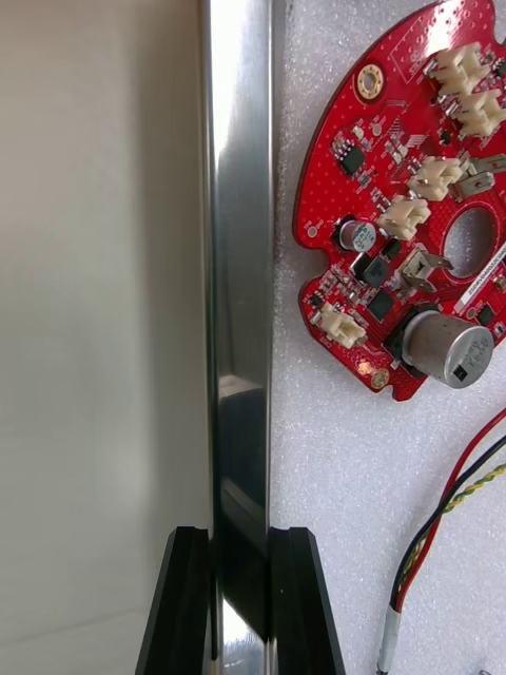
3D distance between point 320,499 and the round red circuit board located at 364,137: 0.12 m
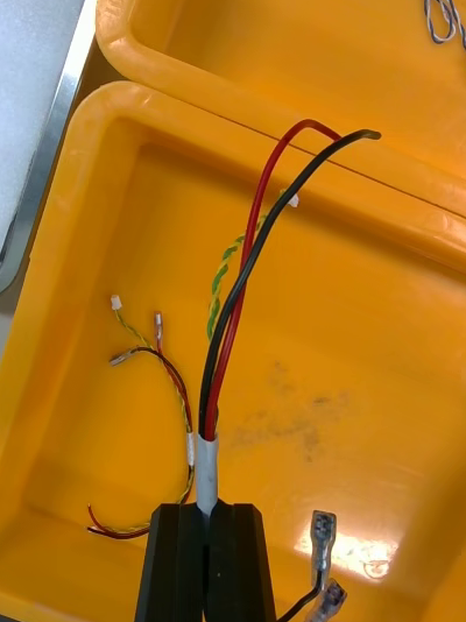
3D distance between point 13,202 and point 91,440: 0.16 m
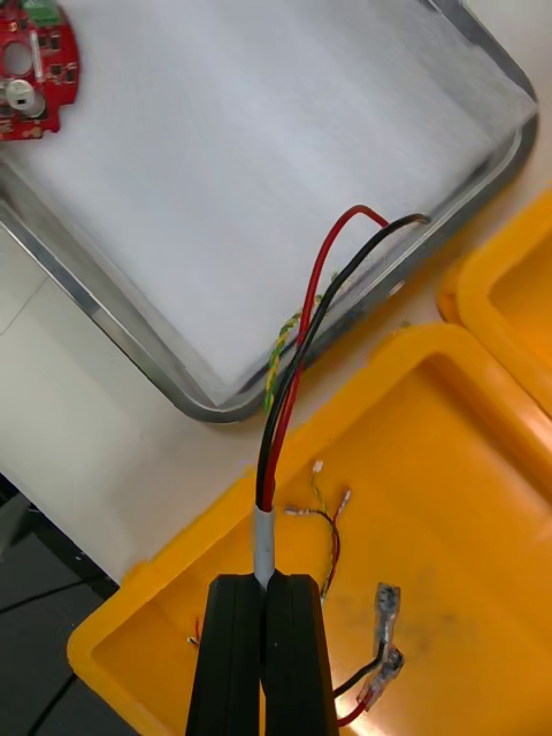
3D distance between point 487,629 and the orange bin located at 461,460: 0.13 m
